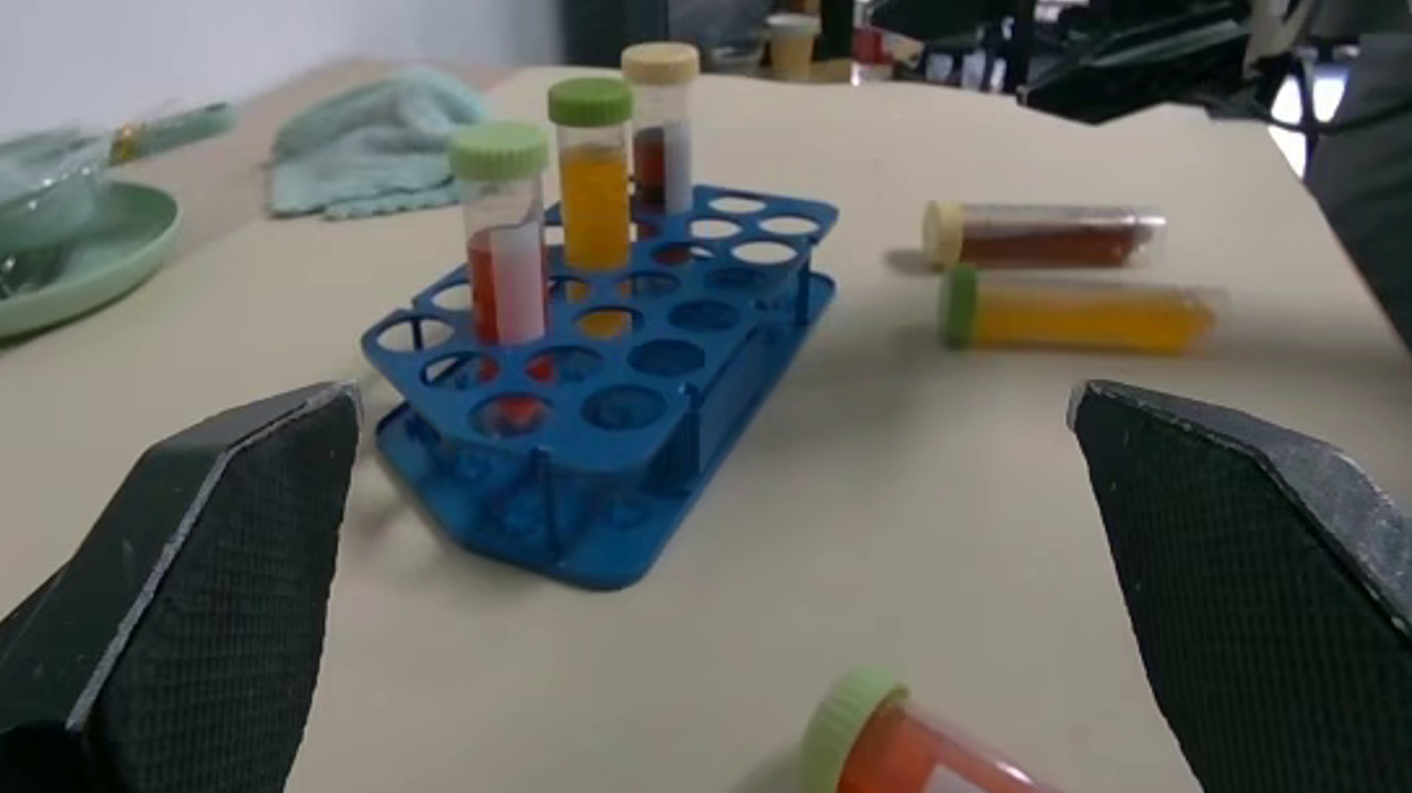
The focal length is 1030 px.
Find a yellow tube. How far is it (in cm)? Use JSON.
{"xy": [981, 310], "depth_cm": 43.9}
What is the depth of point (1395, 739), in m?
0.062
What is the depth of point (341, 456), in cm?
9.3
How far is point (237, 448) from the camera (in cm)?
7.6
